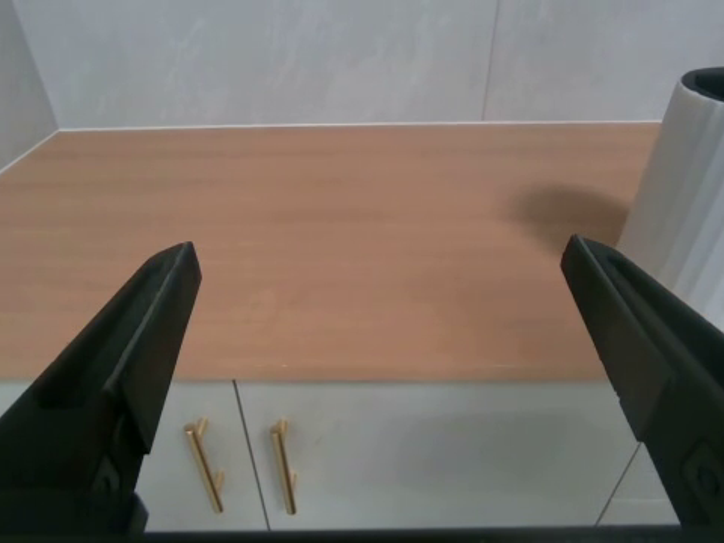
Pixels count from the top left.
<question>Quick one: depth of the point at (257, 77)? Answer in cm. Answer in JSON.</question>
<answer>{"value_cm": 85}</answer>
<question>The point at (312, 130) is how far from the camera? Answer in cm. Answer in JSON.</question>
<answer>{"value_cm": 88}</answer>
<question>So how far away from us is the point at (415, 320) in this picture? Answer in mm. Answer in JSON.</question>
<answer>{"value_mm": 463}</answer>
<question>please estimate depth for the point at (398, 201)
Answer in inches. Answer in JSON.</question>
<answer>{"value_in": 26}</answer>
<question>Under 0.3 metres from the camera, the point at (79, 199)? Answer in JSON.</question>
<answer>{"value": false}</answer>
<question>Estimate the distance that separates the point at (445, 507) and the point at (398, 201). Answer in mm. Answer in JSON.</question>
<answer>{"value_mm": 384}</answer>
